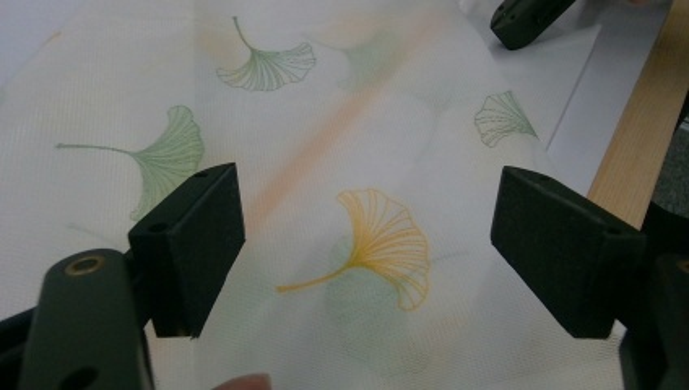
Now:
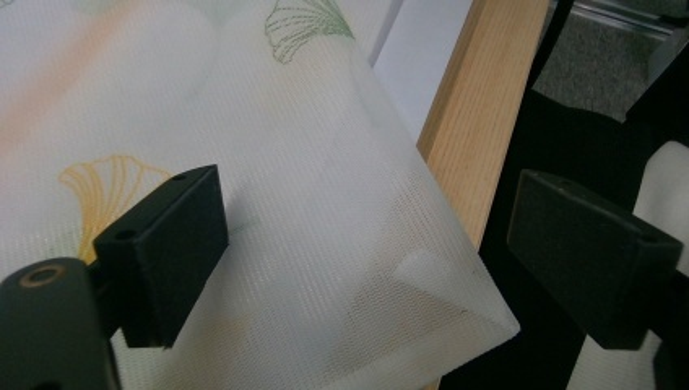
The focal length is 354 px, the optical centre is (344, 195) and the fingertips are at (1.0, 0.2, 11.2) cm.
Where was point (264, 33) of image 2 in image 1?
[474, 124]
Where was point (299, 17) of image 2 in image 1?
[502, 117]
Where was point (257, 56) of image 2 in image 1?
[468, 139]
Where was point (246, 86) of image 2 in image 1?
[461, 159]
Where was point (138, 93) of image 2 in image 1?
[383, 150]
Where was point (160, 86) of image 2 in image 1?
[397, 149]
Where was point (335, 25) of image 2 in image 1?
[526, 127]
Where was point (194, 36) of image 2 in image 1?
[422, 118]
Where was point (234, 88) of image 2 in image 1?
[453, 159]
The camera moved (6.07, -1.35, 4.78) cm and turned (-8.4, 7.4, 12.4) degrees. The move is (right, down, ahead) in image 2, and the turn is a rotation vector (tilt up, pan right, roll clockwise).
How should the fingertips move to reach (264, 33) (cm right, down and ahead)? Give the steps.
Match in image 1: (474, 124)
Lens distortion: small
With the camera's turn undone = (474, 124) rotated by (8.4, -7.4, -12.4) degrees = (405, 50)
Parallax in x = 405 - 264 = 141 px
Pixels from centre = 405 - 344 = 61 px
Depth = (focal length × move right - pixels from centre × move ahead) / parallax = (354 × 6.07 - 61 × 4.78) / 141 = (2148.78 - 291.58) / 141 = 1857.2 / 141 = 13.2 cm
Right of the camera = (x - centre x) × depth / focal length = (264 - 344) × 13.2 / 354 = -3.0 cm
Down from the camera = (y - centre y) × depth / focal length = (33 - 195) × 13.2 / 354 = -6.0 cm
From the fingertips = (right, down, depth) - fingertips = (-3.0, -6.0, 13.2) - (1.0, 0.2, 11.2) = (-4.0, -6.2, 2.0) cm
Would the fingertips close on that exact spot? no
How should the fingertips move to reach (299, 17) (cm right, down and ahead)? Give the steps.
Match in image 1: (502, 117)
Lens distortion: small
With the camera's turn undone = (502, 117) rotated by (8.4, -7.4, -12.4) degrees = (431, 38)
Parallax in x = 431 - 299 = 132 px
Pixels from centre = 431 - 344 = 87 px
Depth = (focal length × move right - pixels from centre × move ahead) / parallax = (354 × 6.07 - 87 × 4.78) / 132 = (2148.78 - 415.86) / 132 = 1732.92 / 132 = 13.1 cm
Right of the camera = (x - centre x) × depth / focal length = (299 - 344) × 13.1 / 354 = -1.7 cm
Down from the camera = (y - centre y) × depth / focal length = (17 - 195) × 13.1 / 354 = -6.6 cm
From the fingertips = (right, down, depth) - fingertips = (-1.7, -6.6, 13.1) - (1.0, 0.2, 11.2) = (-2.7, -6.8, 1.9) cm
Would the fingertips close on that exact spot? no
